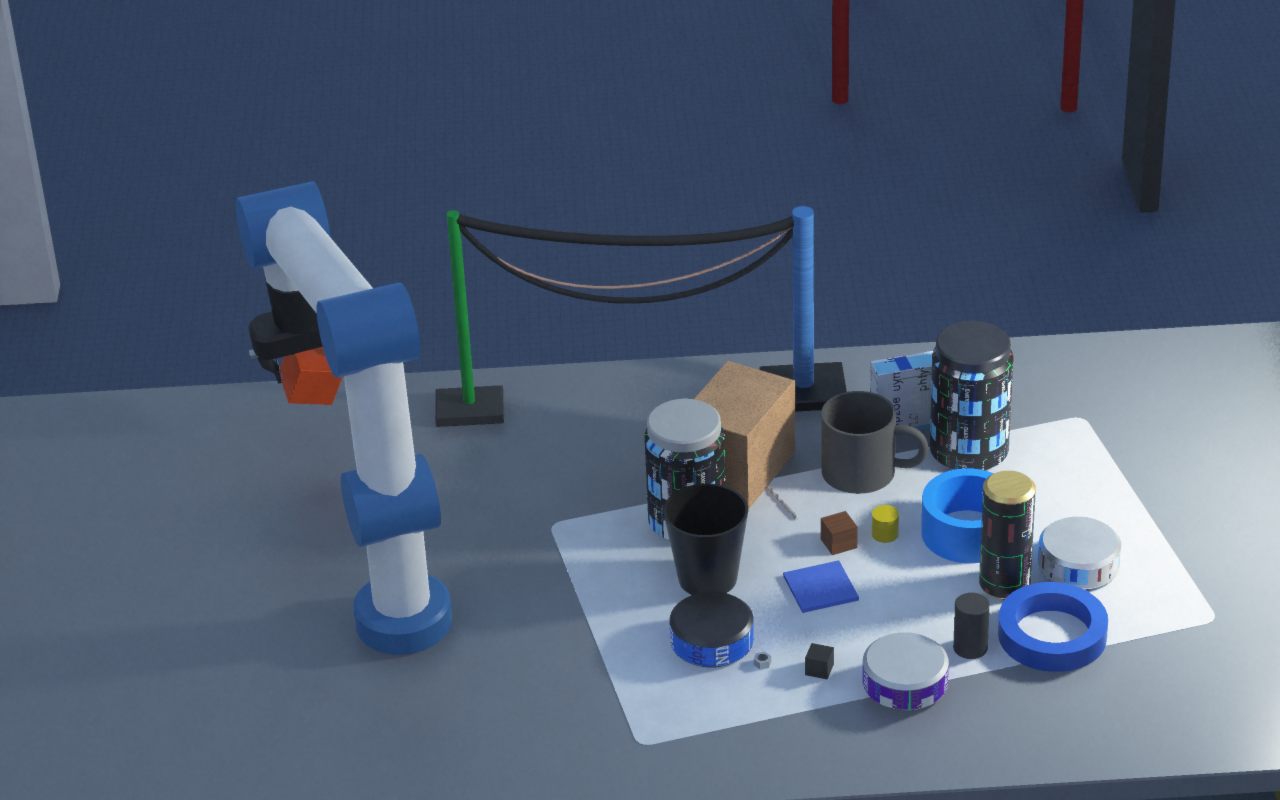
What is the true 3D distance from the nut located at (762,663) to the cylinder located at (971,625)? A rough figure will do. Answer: 0.2 metres
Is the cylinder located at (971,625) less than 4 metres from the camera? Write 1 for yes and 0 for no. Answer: 1
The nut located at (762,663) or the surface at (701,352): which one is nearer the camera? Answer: The nut located at (762,663)
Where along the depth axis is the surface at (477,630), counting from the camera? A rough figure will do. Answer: 3.1 metres
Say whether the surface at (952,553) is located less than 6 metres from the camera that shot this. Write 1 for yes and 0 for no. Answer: 1
